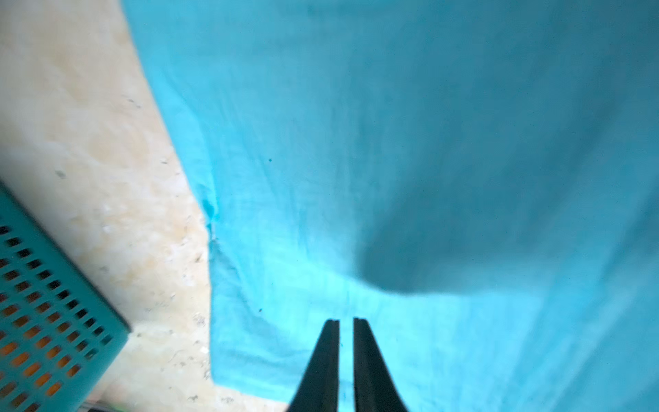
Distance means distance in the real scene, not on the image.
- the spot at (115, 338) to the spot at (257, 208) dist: 238mm
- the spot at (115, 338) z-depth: 226mm
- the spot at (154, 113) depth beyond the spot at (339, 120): 29mm
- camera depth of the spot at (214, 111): 108mm
